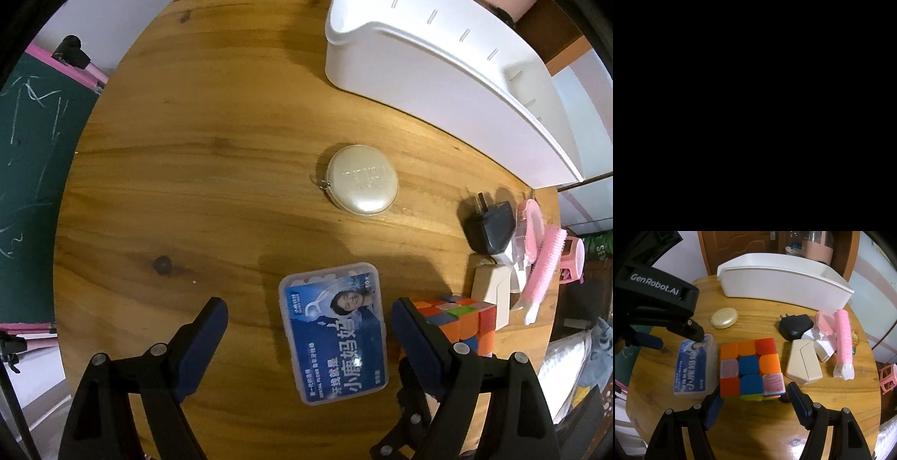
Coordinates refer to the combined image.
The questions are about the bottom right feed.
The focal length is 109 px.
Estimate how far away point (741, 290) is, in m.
0.21
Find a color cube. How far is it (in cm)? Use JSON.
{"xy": [750, 366], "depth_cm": 9.2}
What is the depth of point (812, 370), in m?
0.12
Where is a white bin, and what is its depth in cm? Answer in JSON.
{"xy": [782, 282], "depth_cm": 16.9}
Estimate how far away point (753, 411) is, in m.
0.12
